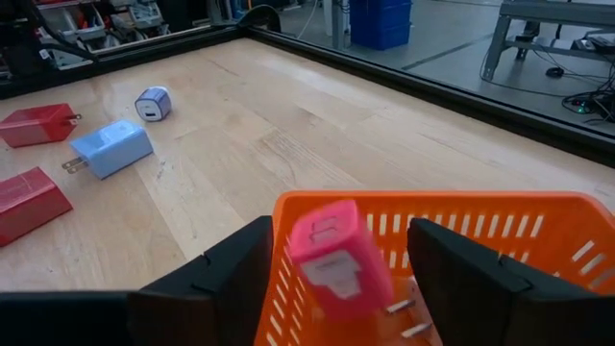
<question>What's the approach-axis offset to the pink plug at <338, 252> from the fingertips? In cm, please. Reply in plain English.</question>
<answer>The forward offset of the pink plug at <338, 252> from the gripper's fingertips along the gripper's pointing direction is 0.6 centimetres.</answer>
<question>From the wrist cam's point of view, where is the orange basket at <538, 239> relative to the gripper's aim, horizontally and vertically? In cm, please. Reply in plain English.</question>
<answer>Depth aside, aligning with the orange basket at <538, 239> needs a move of 10.8 centimetres to the right and 3.2 centimetres down.</answer>
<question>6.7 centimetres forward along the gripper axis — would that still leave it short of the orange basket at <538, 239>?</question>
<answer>No</answer>
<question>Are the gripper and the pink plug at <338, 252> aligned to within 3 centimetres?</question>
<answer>Yes</answer>
